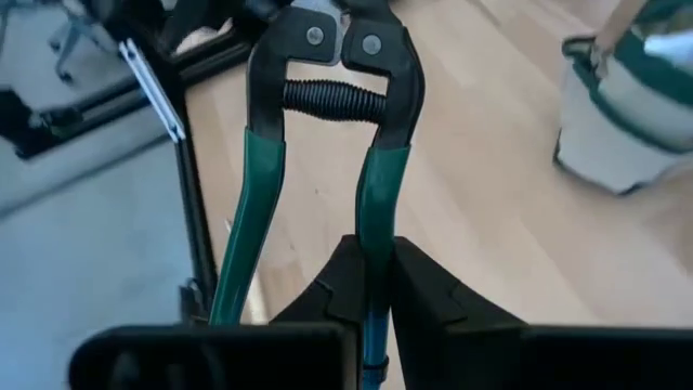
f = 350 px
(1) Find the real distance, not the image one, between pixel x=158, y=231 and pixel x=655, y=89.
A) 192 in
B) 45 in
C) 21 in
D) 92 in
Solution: C
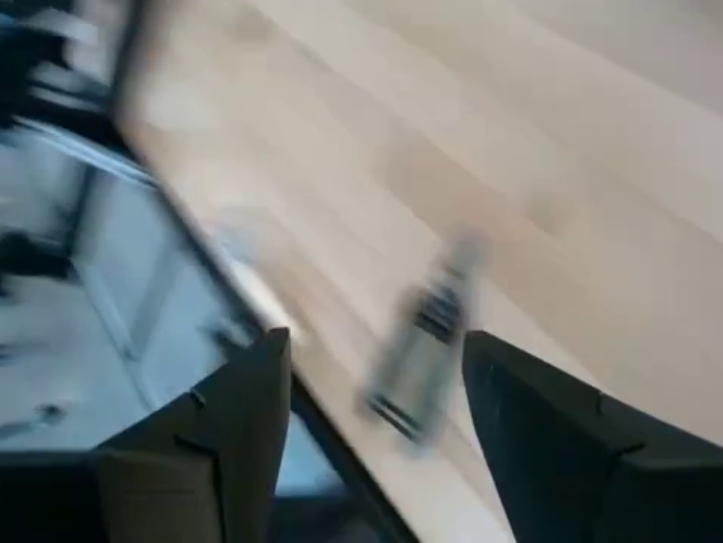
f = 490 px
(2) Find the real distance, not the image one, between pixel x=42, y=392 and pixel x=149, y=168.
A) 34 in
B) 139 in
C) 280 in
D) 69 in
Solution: B
